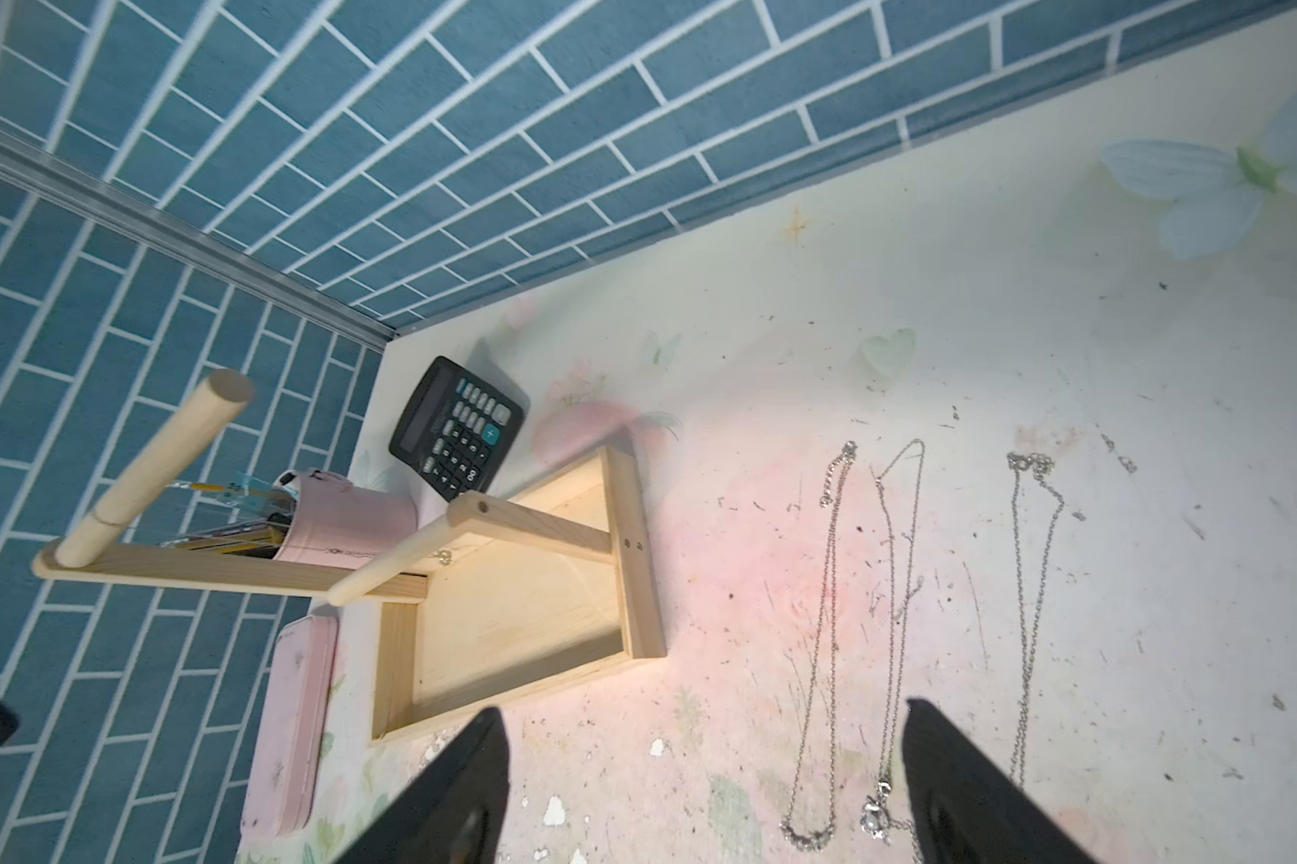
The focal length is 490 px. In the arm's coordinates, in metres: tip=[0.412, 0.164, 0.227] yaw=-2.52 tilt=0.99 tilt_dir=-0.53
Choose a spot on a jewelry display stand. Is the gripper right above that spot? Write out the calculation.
Jewelry display stand: at (513, 594)
Going straight down, the gripper lands at: (905, 692)
Gap right in the image ≈ -0.321 m
Gap up in the image ≈ 0.067 m
Image right, in the arm's axes = (cos(yaw), sin(yaw)) = (cos(-2.52), sin(-2.52)) = (-0.813, -0.582)
Image up, in the arm's axes = (-sin(yaw), cos(yaw)) = (0.582, -0.813)
Move = gap right × image right + gap up × image up = -0.321 × (-0.813, -0.582) + 0.067 × (0.582, -0.813) = (0.300, 0.132) m
Goal = tip + move = (0.412, 0.164) + (0.300, 0.132) = (0.712, 0.296) m
Distance to move = √(0.300² + 0.132²) = 0.328 m
Lined up (within 0.02 m)? 0.328 ≥ 0.02, so no
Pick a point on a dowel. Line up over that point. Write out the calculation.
Dowel: at (223, 394)
Going straight down, the gripper lands at: (905, 692)
Gap right in the image ≈ -0.245 m
Gap up in the image ≈ 0.120 m
Image right, in the arm's axes = (cos(yaw), sin(yaw)) = (cos(-2.52), sin(-2.52)) = (-0.813, -0.582)
Image up, in the arm's axes = (-sin(yaw), cos(yaw)) = (0.582, -0.813)
Move = gap right × image right + gap up × image up = -0.245 × (-0.813, -0.582) + 0.120 × (0.582, -0.813) = (0.269, 0.045) m
Goal = tip + move = (0.412, 0.164) + (0.269, 0.045) = (0.681, 0.209) m
Distance to move = √(0.269² + 0.045²) = 0.273 m
Lined up before moving (within 0.02 m)? 0.273 ≥ 0.02, so no
